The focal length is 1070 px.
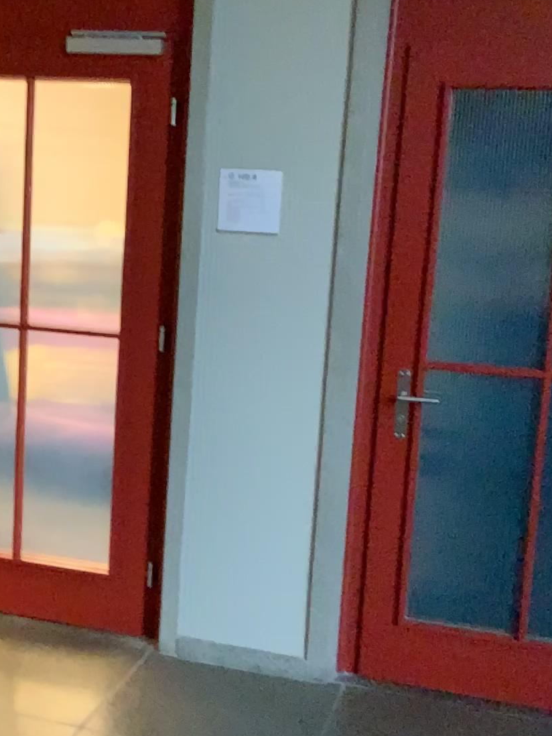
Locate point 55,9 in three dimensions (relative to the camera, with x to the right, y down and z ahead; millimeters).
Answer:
(-761, -1242, 3652)

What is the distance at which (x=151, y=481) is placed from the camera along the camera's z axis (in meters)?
3.80

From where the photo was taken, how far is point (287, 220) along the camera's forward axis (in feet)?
11.5

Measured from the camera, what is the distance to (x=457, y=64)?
11.0 feet

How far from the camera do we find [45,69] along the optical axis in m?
3.66

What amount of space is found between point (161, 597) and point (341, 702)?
74 centimetres

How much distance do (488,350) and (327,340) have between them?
516 millimetres

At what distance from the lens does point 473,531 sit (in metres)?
3.56

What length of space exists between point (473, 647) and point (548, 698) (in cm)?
28

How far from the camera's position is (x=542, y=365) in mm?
3453

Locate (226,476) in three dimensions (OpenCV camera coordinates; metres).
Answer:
(-0.17, 0.37, 3.65)

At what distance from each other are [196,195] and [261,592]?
4.48 feet

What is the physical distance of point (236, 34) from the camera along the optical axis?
3.45 metres

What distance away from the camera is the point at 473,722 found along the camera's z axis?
3388mm

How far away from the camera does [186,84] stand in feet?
11.6

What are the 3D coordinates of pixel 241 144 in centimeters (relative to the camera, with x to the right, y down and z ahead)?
(-11, -73, 350)

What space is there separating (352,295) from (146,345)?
75 cm
